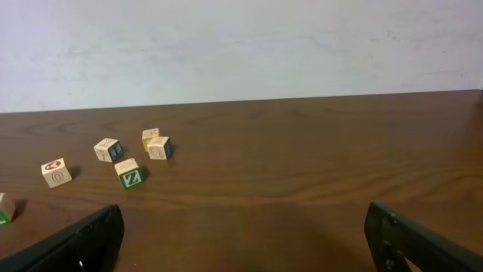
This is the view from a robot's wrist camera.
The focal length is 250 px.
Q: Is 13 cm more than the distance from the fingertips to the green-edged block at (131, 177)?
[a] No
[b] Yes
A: [a]
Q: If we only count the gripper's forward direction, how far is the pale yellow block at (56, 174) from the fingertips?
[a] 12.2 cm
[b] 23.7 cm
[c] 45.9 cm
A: [b]
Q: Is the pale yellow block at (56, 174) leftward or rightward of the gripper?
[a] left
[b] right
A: [a]
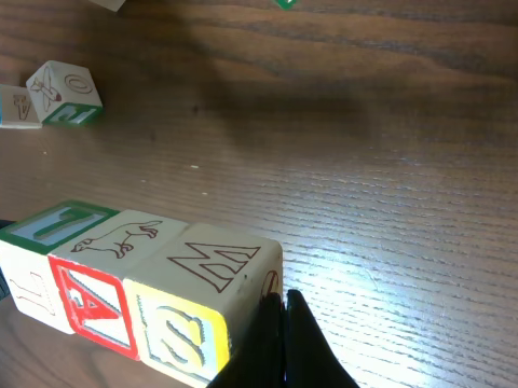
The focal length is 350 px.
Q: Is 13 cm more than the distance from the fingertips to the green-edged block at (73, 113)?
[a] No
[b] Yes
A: [a]
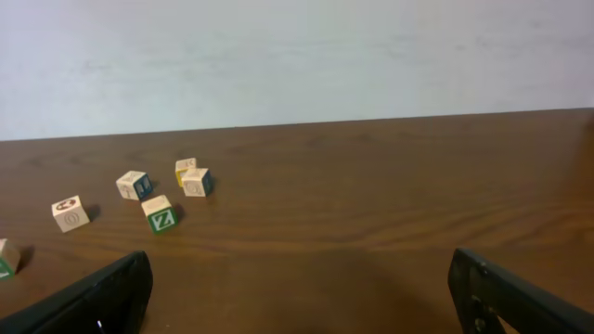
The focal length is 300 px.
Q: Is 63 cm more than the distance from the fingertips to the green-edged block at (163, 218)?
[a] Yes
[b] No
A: [a]
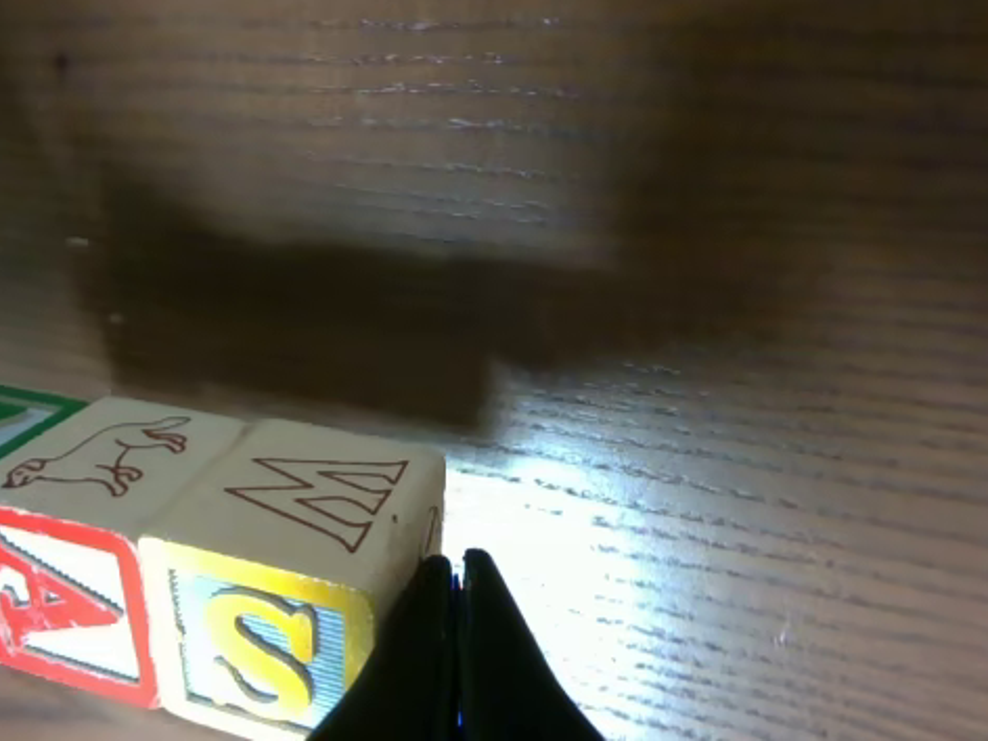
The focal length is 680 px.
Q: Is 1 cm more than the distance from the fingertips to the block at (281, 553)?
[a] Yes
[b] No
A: [b]
